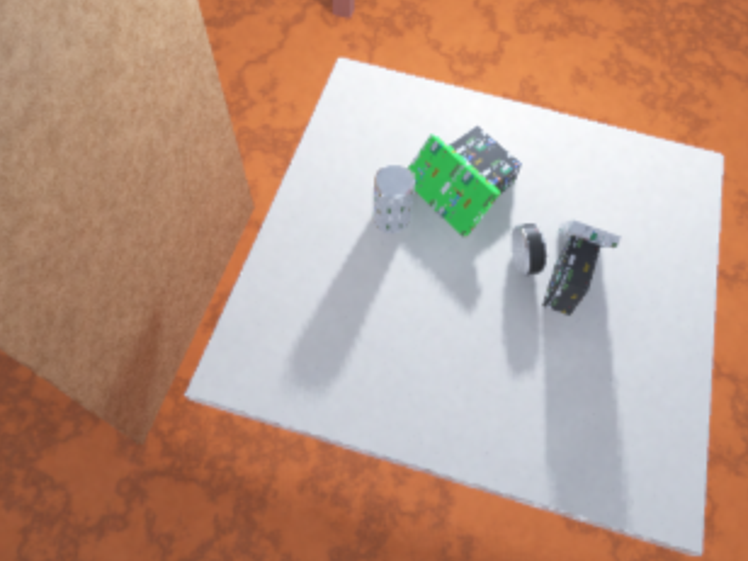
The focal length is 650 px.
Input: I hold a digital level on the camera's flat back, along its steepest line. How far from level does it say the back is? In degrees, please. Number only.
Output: 25
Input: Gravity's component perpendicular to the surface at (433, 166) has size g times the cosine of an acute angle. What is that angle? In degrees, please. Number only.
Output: 50
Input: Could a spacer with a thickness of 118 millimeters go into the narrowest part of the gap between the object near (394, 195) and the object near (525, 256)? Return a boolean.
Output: True
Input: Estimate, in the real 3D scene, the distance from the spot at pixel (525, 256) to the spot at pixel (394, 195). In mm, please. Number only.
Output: 231
